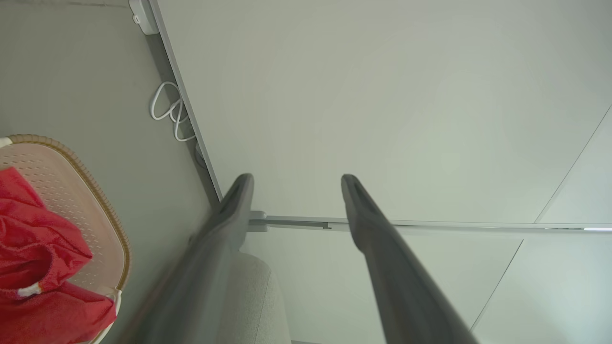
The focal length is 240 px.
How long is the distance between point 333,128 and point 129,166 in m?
0.563

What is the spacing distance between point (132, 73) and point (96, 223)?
0.412 m

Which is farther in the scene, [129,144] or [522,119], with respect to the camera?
[522,119]

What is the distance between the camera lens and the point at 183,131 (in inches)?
31.42

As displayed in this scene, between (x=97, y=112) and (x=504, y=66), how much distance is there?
974 millimetres

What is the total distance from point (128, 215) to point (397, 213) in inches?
33.50

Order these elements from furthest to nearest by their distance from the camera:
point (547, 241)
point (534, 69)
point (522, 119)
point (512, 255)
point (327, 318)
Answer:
point (327, 318) → point (512, 255) → point (547, 241) → point (522, 119) → point (534, 69)

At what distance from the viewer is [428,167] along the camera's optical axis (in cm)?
75.3

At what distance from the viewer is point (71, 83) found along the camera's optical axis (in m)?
0.442

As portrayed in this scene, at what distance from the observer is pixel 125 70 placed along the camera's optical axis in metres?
0.568

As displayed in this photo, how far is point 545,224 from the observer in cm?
81.1

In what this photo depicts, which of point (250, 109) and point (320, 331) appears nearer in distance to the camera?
point (250, 109)

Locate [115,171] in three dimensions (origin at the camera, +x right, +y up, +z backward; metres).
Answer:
(-0.457, -0.015, -0.546)

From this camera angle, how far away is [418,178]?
30.64 inches

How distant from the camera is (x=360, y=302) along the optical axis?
1210 millimetres

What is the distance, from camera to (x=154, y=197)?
0.667 metres

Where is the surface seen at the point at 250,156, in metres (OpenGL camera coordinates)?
(-0.191, 0.032, -0.800)

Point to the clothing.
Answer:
(38, 267)
